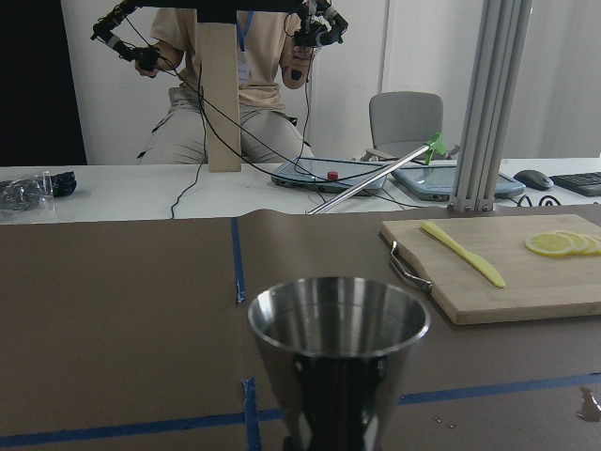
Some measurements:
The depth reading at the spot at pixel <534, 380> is 374 mm.
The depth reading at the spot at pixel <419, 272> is 526 mm.
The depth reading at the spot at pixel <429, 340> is 419 mm.
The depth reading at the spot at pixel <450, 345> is 414 mm.
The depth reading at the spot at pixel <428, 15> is 2508 mm.
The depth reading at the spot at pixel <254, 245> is 597 mm.
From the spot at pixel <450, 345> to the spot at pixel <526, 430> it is 102 mm.
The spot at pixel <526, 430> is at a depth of 324 mm.
